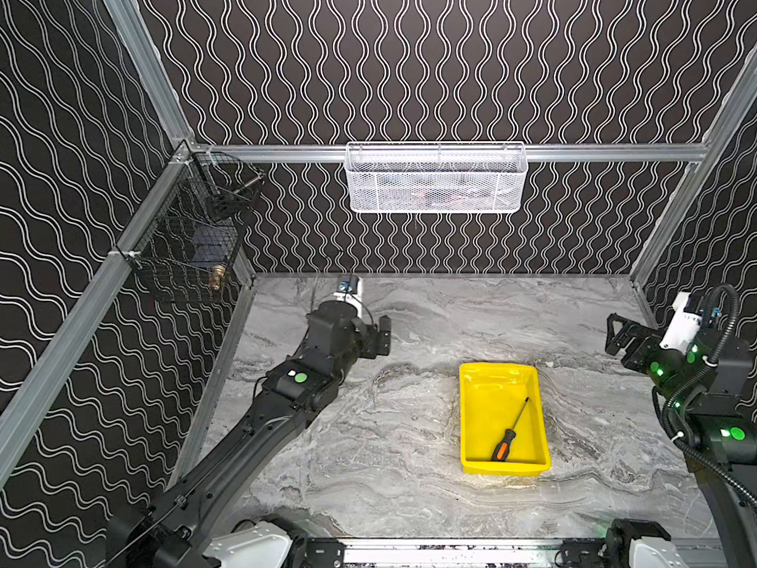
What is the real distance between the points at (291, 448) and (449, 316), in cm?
52.3
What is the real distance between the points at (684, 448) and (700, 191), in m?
0.779
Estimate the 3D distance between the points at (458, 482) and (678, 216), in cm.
87.6
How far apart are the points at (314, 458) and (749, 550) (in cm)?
73.8
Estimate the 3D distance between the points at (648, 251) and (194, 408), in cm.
128.5
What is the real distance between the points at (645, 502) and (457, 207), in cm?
73.4
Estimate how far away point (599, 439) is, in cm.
91.7
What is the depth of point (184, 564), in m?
0.389
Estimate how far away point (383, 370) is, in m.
1.027
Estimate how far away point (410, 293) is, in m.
1.209
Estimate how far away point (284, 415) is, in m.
0.505
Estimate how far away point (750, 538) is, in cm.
43.1
